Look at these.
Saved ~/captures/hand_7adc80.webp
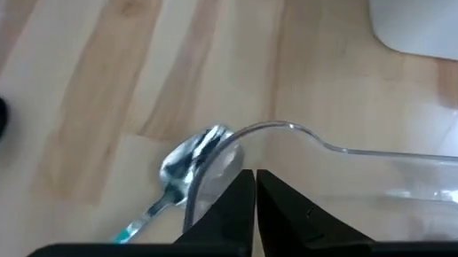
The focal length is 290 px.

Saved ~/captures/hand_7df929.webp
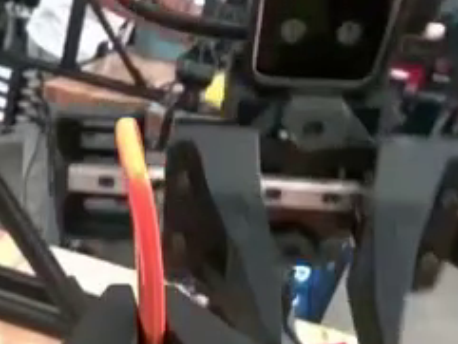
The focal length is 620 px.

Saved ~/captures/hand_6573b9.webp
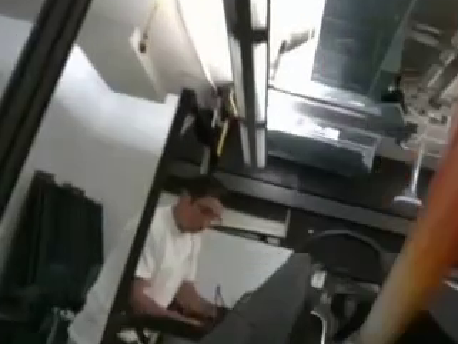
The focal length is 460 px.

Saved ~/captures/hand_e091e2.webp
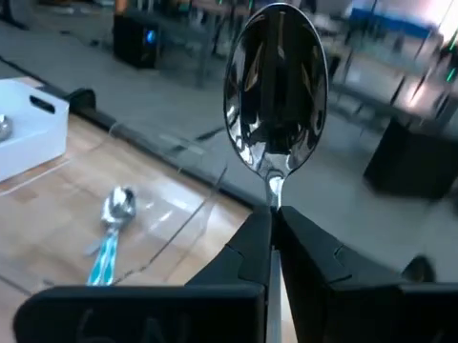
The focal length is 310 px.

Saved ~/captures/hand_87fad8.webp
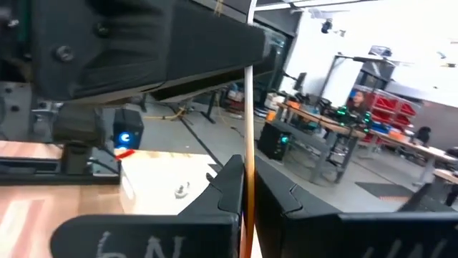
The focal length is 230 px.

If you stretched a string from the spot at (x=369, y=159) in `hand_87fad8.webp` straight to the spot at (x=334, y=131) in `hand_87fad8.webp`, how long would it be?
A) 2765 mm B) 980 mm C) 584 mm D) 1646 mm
A)
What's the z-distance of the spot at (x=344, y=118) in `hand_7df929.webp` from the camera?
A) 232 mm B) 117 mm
A)
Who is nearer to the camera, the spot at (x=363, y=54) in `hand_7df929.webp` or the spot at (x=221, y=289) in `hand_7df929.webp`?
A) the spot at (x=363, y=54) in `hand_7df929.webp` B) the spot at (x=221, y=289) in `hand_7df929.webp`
B)
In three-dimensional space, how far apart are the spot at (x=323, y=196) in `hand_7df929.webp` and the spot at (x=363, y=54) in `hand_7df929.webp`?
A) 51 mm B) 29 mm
A)
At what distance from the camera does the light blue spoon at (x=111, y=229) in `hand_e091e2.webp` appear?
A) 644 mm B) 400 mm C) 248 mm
B)
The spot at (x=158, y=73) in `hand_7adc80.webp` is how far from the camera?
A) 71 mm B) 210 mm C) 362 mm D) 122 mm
B)
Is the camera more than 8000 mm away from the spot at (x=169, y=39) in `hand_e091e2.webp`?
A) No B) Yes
A)
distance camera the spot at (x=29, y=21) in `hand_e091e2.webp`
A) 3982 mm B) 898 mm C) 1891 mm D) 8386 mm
A)
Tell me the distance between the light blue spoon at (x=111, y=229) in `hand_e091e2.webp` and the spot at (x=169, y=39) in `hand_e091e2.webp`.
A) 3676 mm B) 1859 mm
A)
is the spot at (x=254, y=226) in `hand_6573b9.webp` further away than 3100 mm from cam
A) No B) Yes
B)
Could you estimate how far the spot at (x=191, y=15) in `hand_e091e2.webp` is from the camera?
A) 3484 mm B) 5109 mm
A)
